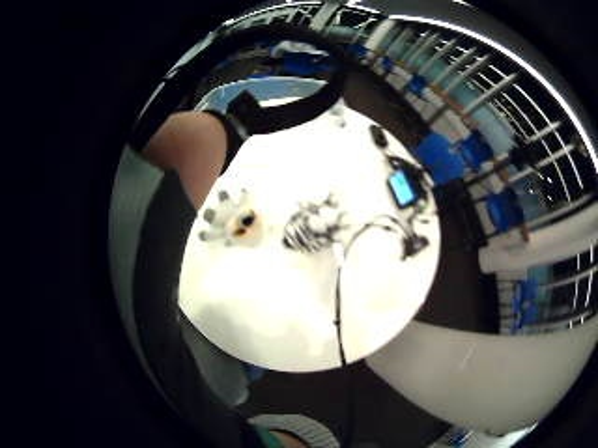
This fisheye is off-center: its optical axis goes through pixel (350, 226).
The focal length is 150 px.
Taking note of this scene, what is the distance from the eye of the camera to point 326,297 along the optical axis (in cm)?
31.5

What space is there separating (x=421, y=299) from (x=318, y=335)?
0.295m

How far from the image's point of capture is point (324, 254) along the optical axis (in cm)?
34.3

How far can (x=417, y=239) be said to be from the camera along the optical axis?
0.407m

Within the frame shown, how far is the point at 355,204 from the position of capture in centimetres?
40.8

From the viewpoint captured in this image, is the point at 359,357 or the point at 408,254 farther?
the point at 408,254

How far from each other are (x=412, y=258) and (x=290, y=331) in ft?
1.207

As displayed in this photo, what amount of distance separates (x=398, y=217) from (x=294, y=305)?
0.363m

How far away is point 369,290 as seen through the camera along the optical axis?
34.8 centimetres

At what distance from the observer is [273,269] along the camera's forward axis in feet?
0.990

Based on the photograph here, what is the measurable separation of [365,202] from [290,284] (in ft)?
0.929

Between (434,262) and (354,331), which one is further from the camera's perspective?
(434,262)

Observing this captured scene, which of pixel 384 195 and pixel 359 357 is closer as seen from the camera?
pixel 359 357

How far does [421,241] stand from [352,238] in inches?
7.84

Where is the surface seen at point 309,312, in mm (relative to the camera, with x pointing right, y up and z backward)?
(-91, -191, -294)

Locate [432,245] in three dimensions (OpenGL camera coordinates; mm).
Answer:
(261, -63, -441)

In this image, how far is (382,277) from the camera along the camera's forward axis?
0.369 m

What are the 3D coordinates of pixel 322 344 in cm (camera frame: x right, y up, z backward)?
(-6.4, -26.9, -27.4)

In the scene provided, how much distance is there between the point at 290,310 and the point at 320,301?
0.233 feet

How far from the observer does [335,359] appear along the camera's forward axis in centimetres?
26.4

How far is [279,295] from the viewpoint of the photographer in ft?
0.943
